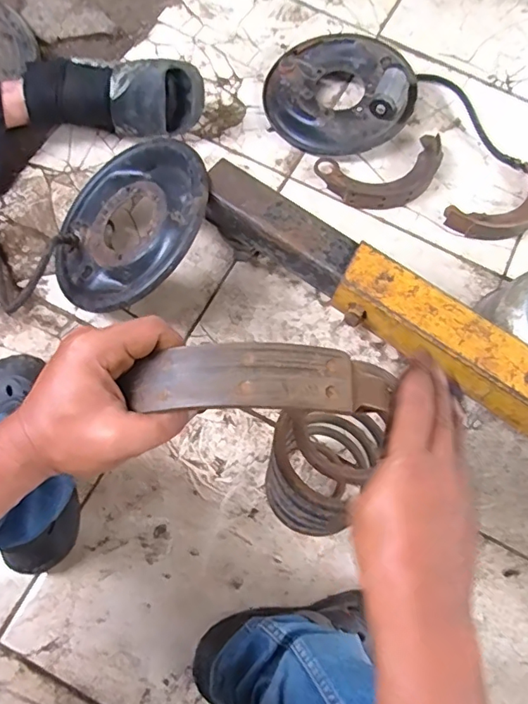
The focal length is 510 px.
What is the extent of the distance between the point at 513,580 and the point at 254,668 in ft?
1.29

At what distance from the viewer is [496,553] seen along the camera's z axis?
70.7 cm

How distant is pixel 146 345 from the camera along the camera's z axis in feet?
0.97

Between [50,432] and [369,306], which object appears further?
[369,306]

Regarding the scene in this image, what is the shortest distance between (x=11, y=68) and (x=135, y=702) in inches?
41.05

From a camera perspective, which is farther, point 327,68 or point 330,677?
point 327,68

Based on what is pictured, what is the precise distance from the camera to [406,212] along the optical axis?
2.869ft

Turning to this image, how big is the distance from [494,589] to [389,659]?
20.45 inches

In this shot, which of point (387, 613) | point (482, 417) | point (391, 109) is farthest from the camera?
point (391, 109)

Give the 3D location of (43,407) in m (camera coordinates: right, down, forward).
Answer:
(-0.125, 0.031, 0.288)

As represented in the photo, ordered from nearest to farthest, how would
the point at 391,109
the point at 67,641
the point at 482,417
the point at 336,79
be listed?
the point at 67,641 → the point at 482,417 → the point at 391,109 → the point at 336,79

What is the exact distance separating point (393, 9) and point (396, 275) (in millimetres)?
699

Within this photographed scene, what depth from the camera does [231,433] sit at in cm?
73.7

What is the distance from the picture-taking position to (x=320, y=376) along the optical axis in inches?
11.44

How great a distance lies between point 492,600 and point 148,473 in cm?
49.5

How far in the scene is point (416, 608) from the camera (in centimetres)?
26.7

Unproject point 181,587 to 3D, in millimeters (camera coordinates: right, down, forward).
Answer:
(-107, 304, 659)

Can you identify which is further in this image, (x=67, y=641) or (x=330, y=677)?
(x=67, y=641)

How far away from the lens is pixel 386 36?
0.99 metres

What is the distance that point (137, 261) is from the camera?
0.71 metres

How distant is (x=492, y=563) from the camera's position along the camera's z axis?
0.70 m

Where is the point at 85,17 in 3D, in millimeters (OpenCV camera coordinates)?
(-336, -631, 964)

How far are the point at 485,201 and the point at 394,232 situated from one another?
0.18 m
